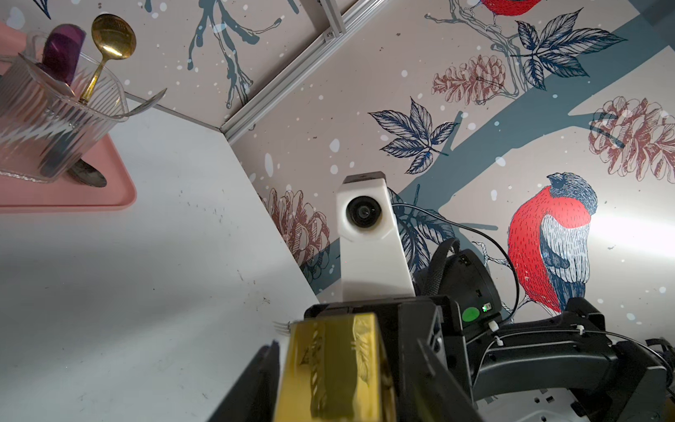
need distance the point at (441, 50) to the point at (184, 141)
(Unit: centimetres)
63.6 centimeters
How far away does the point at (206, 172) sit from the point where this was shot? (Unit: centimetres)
59.6 centimeters
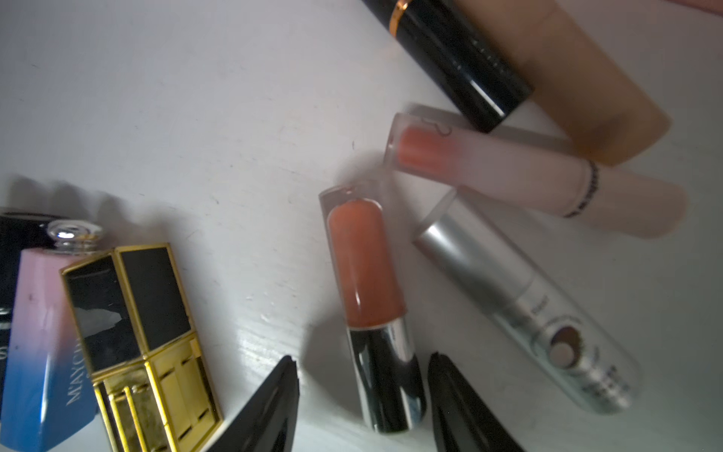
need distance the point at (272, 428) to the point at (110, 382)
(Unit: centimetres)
6.3 centimeters
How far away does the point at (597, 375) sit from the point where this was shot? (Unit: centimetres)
7.5 centimeters
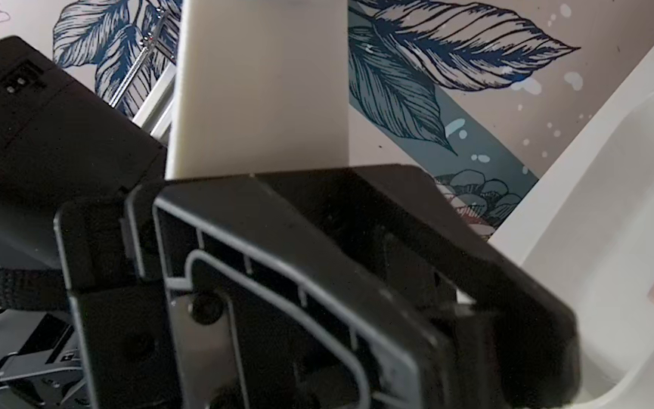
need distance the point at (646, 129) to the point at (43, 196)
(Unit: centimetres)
40.4 centimeters
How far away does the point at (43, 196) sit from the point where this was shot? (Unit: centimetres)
18.9 centimeters
